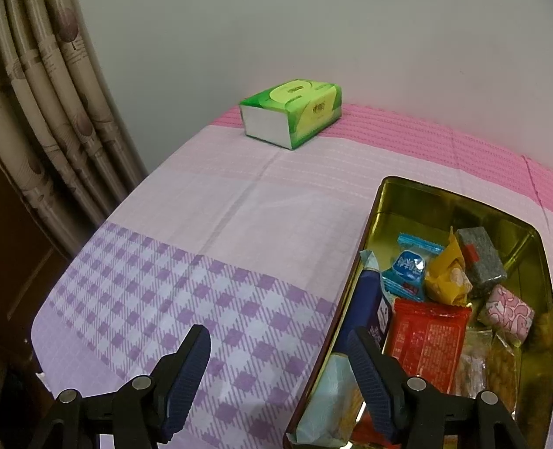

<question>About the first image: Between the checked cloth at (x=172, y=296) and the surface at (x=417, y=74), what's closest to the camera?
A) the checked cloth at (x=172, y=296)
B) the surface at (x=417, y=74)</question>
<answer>A</answer>
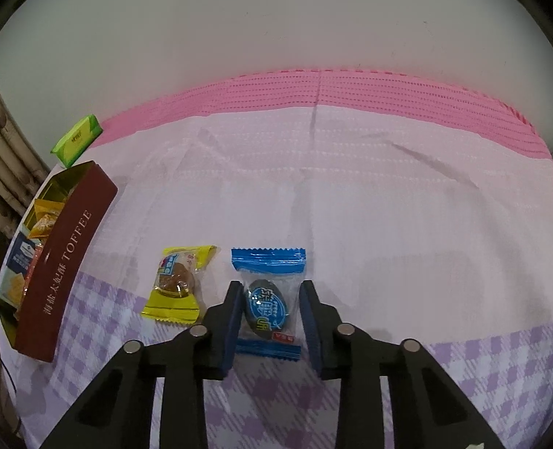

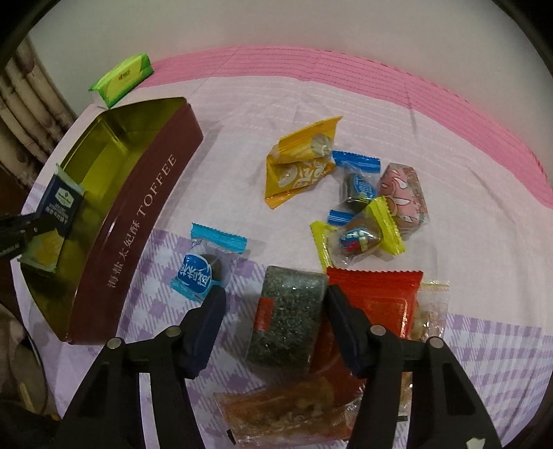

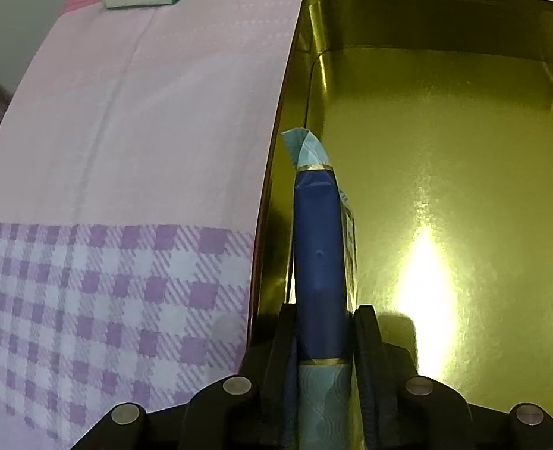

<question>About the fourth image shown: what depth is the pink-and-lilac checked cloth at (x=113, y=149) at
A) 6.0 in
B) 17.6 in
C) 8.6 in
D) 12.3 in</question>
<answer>C</answer>
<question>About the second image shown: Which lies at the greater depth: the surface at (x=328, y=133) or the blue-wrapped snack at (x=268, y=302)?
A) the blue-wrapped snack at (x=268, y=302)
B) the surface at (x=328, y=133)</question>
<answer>B</answer>
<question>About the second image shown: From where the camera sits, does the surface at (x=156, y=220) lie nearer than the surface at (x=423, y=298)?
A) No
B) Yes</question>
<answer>A</answer>
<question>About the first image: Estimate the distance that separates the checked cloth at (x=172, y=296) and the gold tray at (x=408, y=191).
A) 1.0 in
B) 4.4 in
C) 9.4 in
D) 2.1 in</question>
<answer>C</answer>
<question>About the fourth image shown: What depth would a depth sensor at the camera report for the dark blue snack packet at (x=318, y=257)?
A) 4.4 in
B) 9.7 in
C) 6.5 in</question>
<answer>A</answer>
